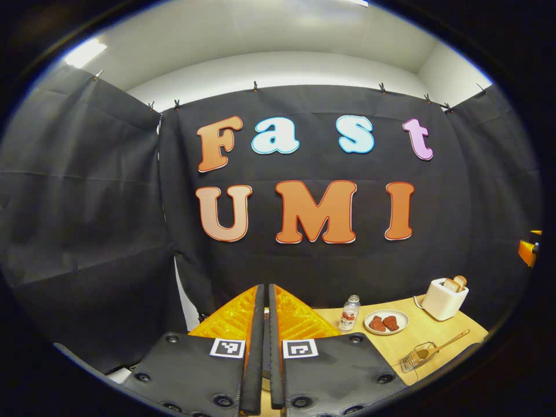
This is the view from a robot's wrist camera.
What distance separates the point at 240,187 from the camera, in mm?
884 mm
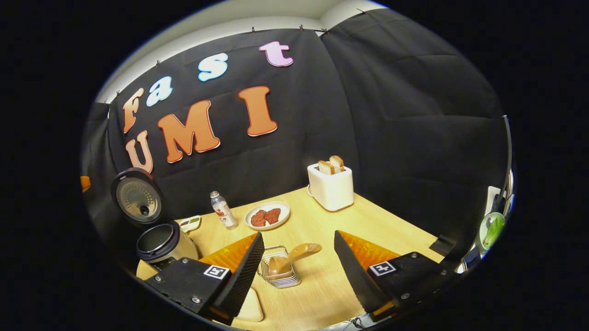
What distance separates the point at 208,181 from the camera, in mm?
728 mm
